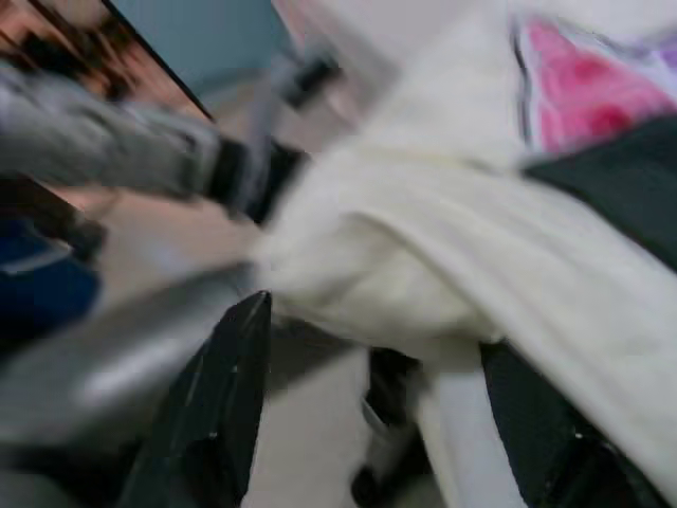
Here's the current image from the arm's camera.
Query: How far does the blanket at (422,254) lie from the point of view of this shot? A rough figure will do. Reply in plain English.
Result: Approximately 3 in.
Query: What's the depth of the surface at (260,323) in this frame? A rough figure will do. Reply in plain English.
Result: It's roughly 4 in from the lens.
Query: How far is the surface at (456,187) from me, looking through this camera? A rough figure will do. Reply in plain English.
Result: The depth is 4 in.
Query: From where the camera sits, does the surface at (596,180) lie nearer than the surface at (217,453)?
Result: no
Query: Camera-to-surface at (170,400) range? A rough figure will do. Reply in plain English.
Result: Maybe 3 in.
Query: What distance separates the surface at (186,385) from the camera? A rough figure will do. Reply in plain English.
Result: Estimated at 3 in.
